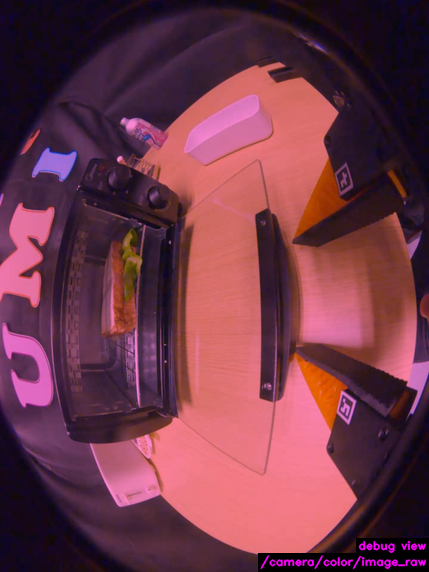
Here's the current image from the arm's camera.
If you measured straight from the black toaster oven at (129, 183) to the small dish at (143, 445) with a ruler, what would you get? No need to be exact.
49 cm
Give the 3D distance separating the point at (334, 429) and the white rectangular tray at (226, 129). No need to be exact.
32 cm
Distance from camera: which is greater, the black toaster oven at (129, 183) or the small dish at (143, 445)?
The small dish
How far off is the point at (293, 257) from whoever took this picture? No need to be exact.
17 cm
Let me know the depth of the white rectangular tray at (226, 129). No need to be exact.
20 cm
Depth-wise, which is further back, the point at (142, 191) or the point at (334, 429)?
The point at (142, 191)
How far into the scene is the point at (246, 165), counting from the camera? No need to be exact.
23 cm
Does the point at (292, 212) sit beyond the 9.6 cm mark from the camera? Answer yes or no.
Yes
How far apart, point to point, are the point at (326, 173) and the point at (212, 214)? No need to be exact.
20 cm
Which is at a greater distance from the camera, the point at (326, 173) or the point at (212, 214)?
The point at (212, 214)
